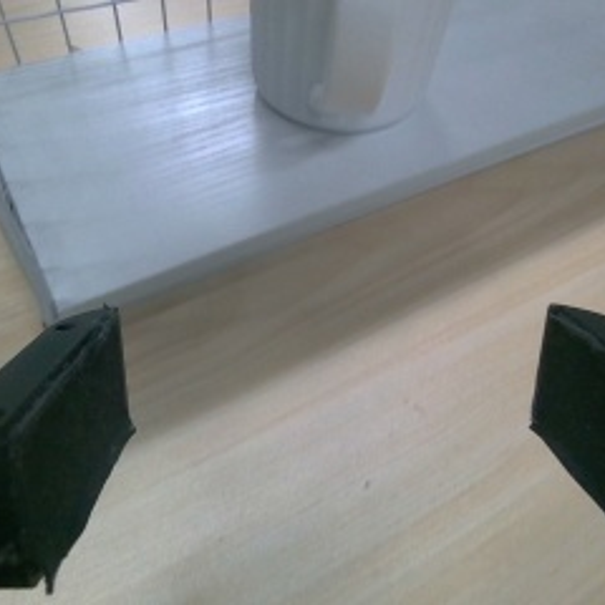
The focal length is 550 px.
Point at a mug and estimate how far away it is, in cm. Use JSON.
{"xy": [349, 64], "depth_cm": 18.9}
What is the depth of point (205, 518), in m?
0.155
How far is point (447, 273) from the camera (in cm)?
21.3
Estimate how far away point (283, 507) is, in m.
0.157
